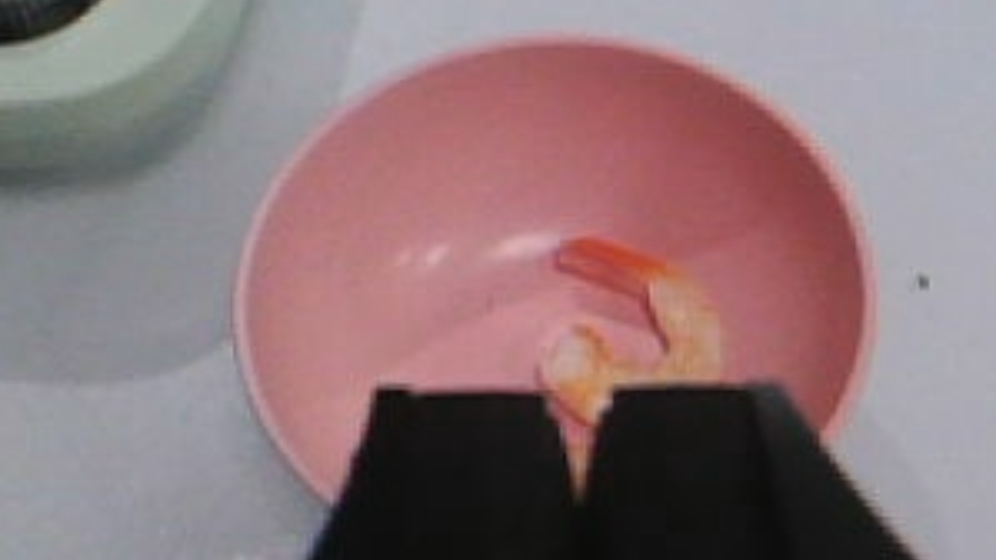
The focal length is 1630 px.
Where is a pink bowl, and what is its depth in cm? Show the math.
Location: (401, 248)
Edges: (237, 294), (855, 211)
Apparent size = √((855 - 237)² + (294 - 211)²) = 624 px
Actual size ≈ 13.3 cm
Distance = focal length · actual size / apparent size = 1630 · 13.3 / 624 = 34.7 cm
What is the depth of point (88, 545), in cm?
37.3
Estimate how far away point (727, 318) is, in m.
0.379
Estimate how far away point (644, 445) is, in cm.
10.6
